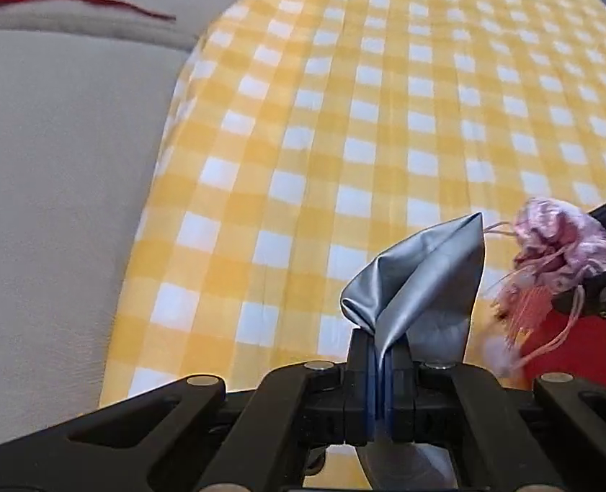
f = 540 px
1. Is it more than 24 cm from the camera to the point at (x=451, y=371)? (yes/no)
no
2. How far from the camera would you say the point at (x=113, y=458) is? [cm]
I'd say 6.9 cm.
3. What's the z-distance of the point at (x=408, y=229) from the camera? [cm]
I'd say 41.1 cm.
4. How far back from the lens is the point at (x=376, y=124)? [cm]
Around 49.1 cm.
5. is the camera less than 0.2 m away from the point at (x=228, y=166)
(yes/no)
no
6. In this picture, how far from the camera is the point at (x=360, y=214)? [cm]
Roughly 41.5 cm.
